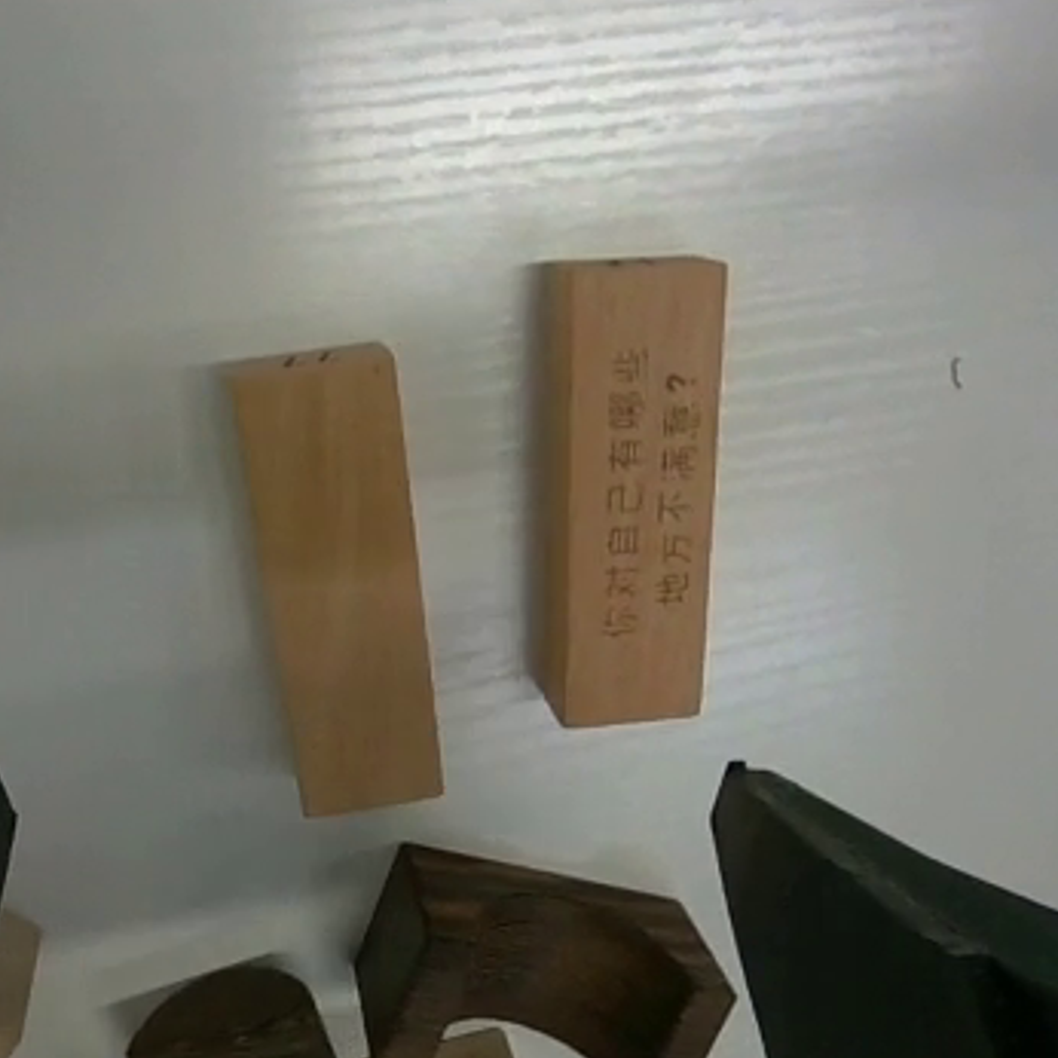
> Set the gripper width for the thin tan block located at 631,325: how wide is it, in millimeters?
26 millimeters
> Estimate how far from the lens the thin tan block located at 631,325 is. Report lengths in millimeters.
177 millimeters
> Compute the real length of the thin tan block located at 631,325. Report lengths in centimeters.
7.4 centimeters
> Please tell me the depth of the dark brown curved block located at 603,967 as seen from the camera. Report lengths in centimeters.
22.4 centimeters
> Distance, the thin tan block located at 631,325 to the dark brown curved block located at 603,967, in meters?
0.117 meters
